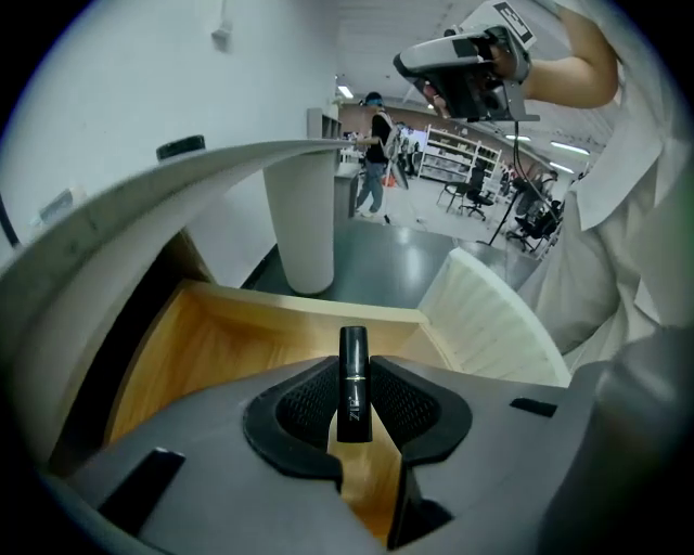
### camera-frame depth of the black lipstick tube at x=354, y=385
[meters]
0.097 meters

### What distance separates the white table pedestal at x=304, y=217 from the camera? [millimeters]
605 millimeters

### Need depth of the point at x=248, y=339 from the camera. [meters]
0.206 meters

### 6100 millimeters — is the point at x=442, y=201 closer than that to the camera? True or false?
True

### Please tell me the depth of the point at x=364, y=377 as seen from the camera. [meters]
0.099 meters

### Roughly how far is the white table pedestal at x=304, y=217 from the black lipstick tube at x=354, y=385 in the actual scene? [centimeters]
62.2 centimeters

